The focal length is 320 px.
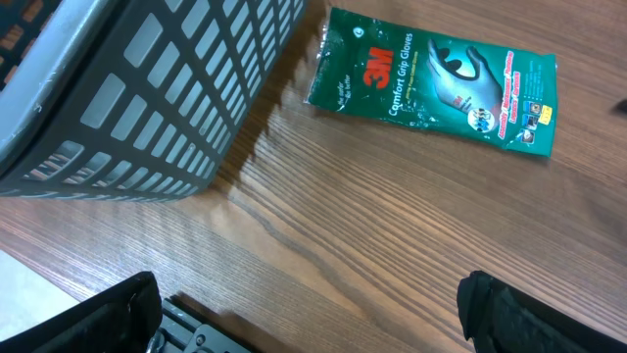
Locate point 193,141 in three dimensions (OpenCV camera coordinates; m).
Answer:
(-0.101, -0.030, 0.265)

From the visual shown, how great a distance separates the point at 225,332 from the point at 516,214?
0.358 meters

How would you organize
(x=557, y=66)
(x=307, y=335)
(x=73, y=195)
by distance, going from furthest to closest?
(x=557, y=66) > (x=307, y=335) > (x=73, y=195)

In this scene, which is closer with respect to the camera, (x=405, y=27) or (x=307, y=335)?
(x=307, y=335)

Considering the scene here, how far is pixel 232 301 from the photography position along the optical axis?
0.357 meters

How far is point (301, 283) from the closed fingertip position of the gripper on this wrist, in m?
0.277

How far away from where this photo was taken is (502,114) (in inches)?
14.61

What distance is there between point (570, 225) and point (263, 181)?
1.184ft

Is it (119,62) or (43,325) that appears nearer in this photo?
(43,325)

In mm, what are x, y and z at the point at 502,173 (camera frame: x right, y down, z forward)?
(224, -6, 377)

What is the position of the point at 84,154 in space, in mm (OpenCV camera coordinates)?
(-117, -12, 161)

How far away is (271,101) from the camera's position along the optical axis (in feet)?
1.331

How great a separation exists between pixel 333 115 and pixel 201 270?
243mm

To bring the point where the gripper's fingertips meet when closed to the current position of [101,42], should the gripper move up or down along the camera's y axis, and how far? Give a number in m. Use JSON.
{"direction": "up", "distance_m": 0.091}

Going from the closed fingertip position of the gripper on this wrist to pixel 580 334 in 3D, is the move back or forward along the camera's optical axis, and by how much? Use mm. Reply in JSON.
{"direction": "back", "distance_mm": 35}

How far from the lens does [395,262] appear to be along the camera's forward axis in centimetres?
36.0

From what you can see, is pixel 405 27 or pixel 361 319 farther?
pixel 405 27

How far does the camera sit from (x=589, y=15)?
420mm

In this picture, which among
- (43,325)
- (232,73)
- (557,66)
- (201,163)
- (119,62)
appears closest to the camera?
(43,325)

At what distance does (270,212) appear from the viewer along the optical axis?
0.376 metres

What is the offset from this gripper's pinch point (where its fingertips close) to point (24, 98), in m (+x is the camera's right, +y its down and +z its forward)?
(-0.109, -0.064, 0.024)

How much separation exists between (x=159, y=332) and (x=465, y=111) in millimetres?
419

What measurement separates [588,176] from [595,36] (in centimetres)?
19.3

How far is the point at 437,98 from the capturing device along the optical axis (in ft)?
1.237

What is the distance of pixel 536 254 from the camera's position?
0.356 meters

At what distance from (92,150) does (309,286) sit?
261mm

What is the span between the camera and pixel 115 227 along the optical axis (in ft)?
1.240
